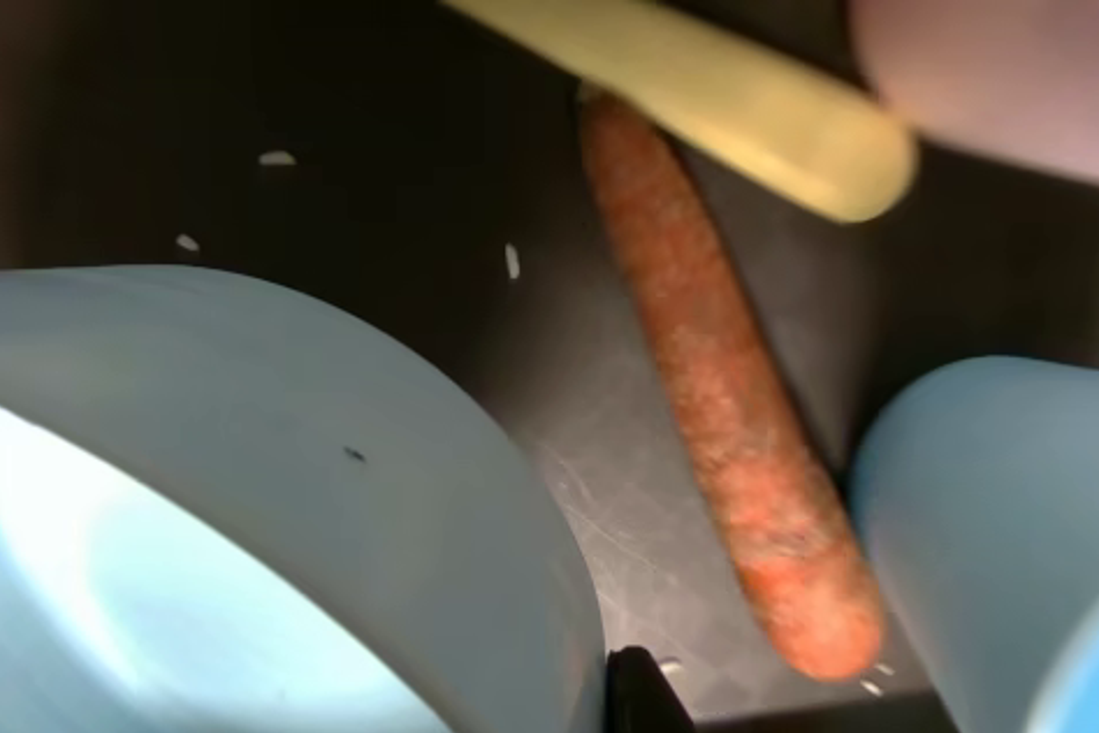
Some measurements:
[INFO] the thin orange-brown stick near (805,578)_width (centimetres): 2
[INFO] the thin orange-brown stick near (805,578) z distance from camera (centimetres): 15
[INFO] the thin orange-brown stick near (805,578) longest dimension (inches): 5
